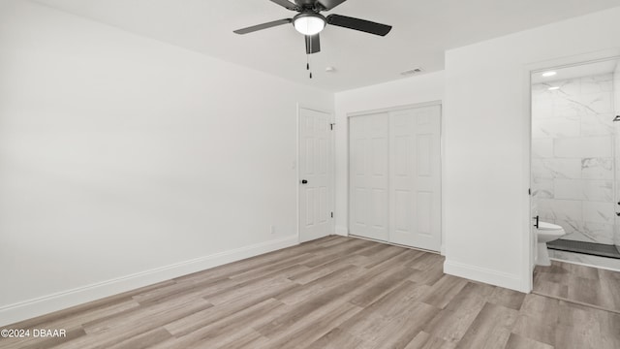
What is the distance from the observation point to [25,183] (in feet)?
7.82

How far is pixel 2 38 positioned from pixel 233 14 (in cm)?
181

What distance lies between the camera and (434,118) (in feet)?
13.8

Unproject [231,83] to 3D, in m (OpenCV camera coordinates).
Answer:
(-1.04, -1.19, 3.79)

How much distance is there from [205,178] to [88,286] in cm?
152

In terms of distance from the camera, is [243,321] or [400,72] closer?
[243,321]

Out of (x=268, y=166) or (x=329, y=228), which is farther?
(x=329, y=228)

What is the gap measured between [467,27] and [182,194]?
347 centimetres

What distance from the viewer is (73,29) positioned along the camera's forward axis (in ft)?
8.52

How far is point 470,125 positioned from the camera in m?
3.25

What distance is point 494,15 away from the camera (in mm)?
2590

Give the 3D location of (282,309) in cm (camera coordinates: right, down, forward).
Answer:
(-24, 118, 253)

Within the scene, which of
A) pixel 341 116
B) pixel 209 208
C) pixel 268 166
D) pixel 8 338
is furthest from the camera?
pixel 341 116

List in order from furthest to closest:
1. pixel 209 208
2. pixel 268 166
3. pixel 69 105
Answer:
pixel 268 166, pixel 209 208, pixel 69 105

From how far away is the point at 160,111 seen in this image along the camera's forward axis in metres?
3.15

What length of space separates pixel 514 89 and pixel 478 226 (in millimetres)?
1485

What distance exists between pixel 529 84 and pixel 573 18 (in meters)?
0.63

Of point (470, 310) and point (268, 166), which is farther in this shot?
point (268, 166)

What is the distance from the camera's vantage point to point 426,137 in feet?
14.1

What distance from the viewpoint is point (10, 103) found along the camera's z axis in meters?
2.31

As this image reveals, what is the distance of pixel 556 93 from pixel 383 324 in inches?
196

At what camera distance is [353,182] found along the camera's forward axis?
5.20 m

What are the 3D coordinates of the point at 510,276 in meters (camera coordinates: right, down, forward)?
(2.06, 1.05, 2.98)
